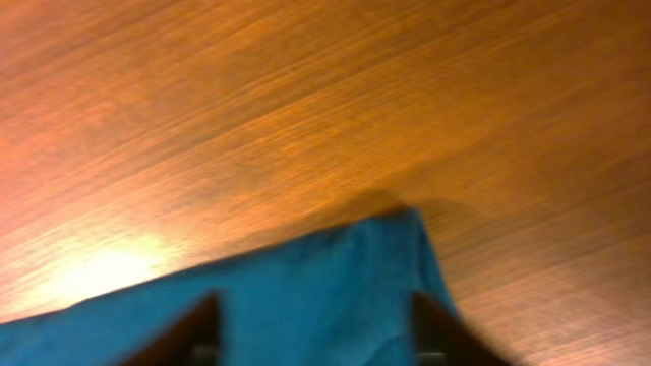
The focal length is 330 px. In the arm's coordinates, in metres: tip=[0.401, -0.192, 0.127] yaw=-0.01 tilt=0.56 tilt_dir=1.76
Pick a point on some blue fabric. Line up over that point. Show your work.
Blue fabric: pixel (315, 293)
Spot straight below the gripper: (347, 255)
Gap right in the picture ≈ -0.023 m
Gap up in the picture ≈ -0.026 m
Picture right, in the arm's axes = (cos(yaw), sin(yaw)) = (cos(-0.01), sin(-0.01)) = (1.000, -0.010)
Picture up, in the arm's axes = (-sin(yaw), cos(yaw)) = (0.010, 1.000)
Move = gap right × picture right + gap up × picture up = -0.023 × (1.000, -0.010) + (-0.026) × (0.010, 1.000) = (-0.023, -0.026) m
Target = tip + move = (0.401, -0.192) + (-0.023, -0.026) = (0.378, -0.218) m
Length of the move = √((-0.023)² + (-0.026)²) = 0.035 m
Lined up already (within 0.02 m)? 0.035 ≥ 0.02, so no
